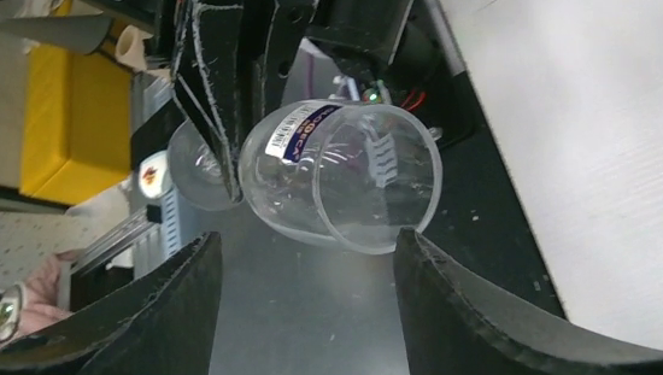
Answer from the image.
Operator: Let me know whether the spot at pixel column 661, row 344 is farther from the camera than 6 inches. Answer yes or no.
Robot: yes
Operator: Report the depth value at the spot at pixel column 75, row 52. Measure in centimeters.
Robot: 241.3 centimeters
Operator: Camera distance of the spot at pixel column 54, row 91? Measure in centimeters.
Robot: 238.9 centimeters
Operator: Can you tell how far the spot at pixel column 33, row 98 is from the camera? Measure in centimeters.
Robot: 256.1 centimeters
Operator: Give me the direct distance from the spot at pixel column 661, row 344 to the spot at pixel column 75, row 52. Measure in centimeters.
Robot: 262.2 centimeters
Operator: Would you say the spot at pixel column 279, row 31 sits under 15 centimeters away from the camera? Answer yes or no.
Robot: no
